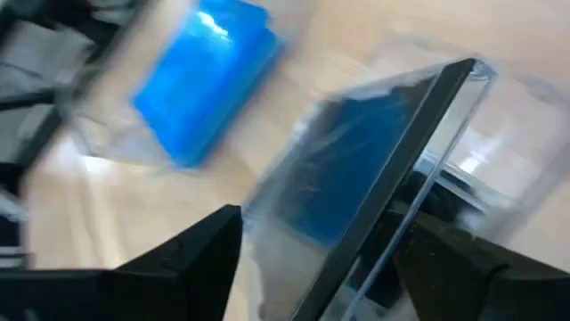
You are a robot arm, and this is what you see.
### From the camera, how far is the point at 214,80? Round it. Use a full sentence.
Relative to the camera, the point at 214,80 sits at a depth of 12in.

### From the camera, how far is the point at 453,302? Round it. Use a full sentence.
Relative to the camera, the point at 453,302 sits at a depth of 3in.

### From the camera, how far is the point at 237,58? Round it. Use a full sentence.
Relative to the camera, the point at 237,58 sits at a depth of 11in.

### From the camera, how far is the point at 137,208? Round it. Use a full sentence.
Relative to the camera, the point at 137,208 sits at a depth of 15in.

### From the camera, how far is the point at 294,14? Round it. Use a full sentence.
Relative to the camera, the point at 294,14 sits at a depth of 13in.

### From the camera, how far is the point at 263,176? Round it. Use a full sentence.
Relative to the camera, the point at 263,176 sits at a depth of 11in.

